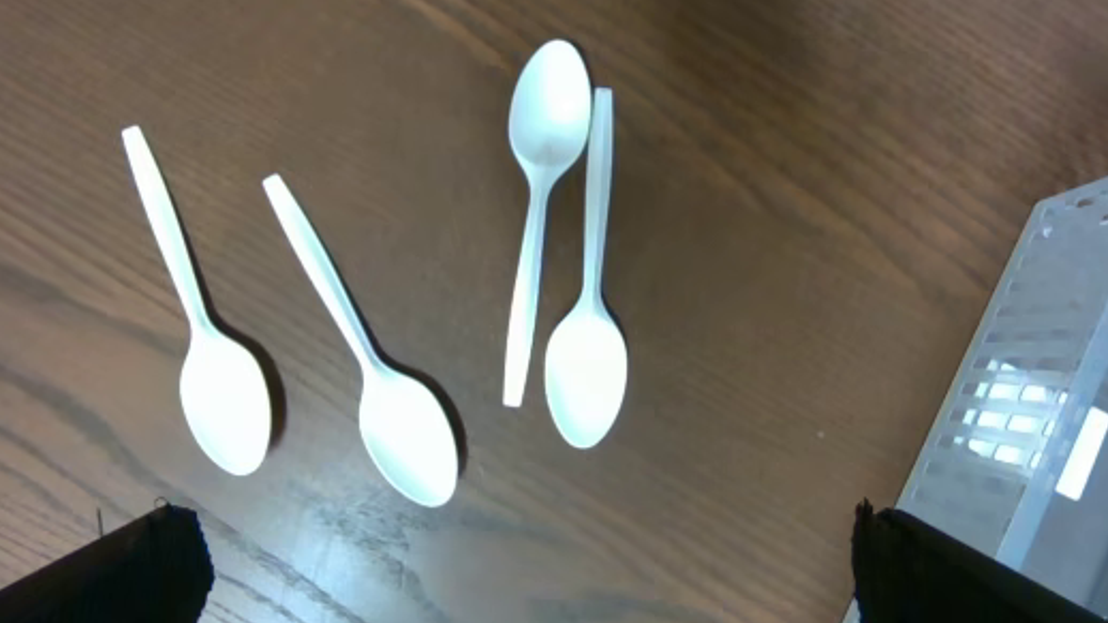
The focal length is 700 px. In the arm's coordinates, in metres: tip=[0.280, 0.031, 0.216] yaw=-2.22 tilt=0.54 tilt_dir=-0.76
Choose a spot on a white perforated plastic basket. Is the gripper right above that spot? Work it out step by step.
White perforated plastic basket: at (1057, 472)
Going straight down, the gripper lands at: (485, 411)
Gap right in the image ≈ 0.201 m
Gap up in the image ≈ -0.014 m
Image right, in the arm's axes = (cos(yaw), sin(yaw)) = (cos(-2.22), sin(-2.22)) = (-0.605, -0.797)
Image up, in the arm's axes = (-sin(yaw), cos(yaw)) = (0.797, -0.605)
Move = gap right × image right + gap up × image up = 0.201 × (-0.605, -0.797) + (-0.014) × (0.797, -0.605) = (-0.133, -0.152) m
Target = tip + move = (0.280, 0.031) + (-0.133, -0.152) = (0.147, -0.121) m
Distance to move = √((-0.133)² + (-0.152)²) = 0.202 m
Lined up (within 0.02 m)? 0.202 ≥ 0.02, so no
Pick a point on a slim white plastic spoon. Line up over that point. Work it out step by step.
Slim white plastic spoon: at (587, 350)
Going straight down, the gripper lands at: (485, 411)
Gap right in the image ≈ 0.045 m
Gap up in the image ≈ 0.029 m
Image right, in the arm's axes = (cos(yaw), sin(yaw)) = (cos(-2.22), sin(-2.22)) = (-0.605, -0.797)
Image up, in the arm's axes = (-sin(yaw), cos(yaw)) = (0.797, -0.605)
Move = gap right × image right + gap up × image up = 0.045 × (-0.605, -0.797) + 0.029 × (0.797, -0.605) = (-0.004, -0.053) m
Target = tip + move = (0.280, 0.031) + (-0.004, -0.053) = (0.276, -0.022) m
Distance to move = √((-0.004)² + (-0.053)²) = 0.053 m
Already lined up (within 0.02 m)? 0.053 ≥ 0.02, so no
